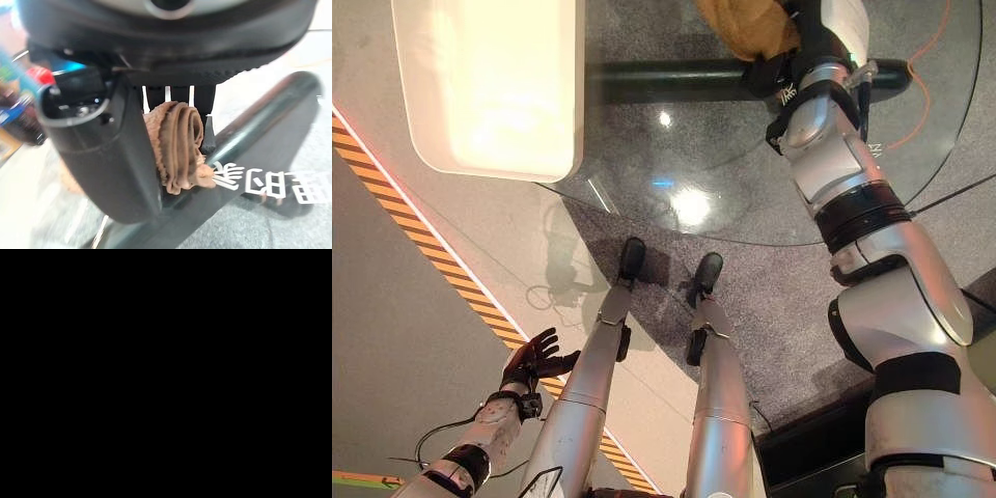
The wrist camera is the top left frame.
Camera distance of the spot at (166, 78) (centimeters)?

6.6 centimeters.

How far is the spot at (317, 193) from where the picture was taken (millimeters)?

144 millimeters.

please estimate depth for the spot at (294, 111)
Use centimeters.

17.9 centimeters.

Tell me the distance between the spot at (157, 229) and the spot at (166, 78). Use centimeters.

14.2 centimeters.

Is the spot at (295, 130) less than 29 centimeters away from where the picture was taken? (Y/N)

Y.

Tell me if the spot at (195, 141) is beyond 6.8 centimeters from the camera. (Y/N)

Y.

